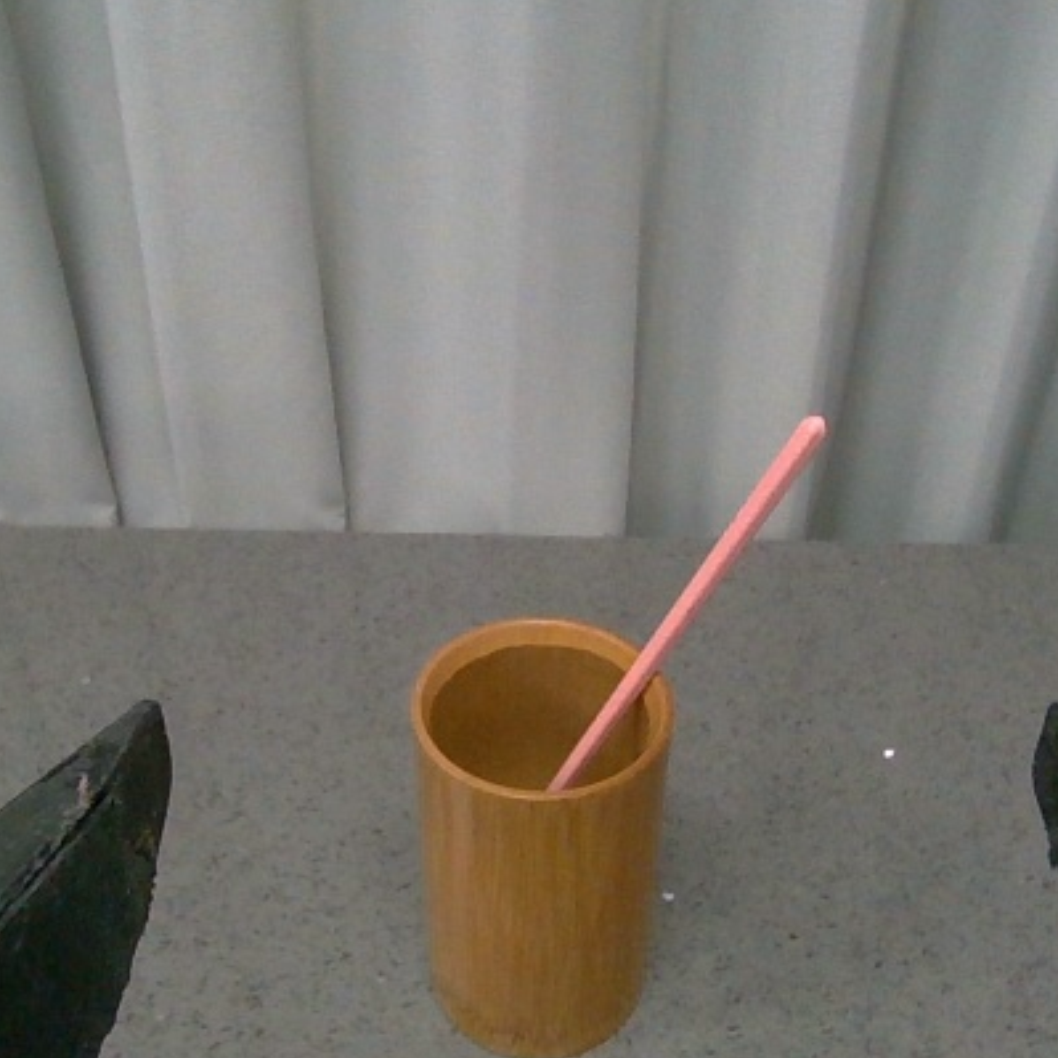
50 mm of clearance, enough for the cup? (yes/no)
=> No.
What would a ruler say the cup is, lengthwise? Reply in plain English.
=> It's about 147 mm long.
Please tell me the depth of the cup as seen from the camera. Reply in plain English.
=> Estimated at 312 mm.
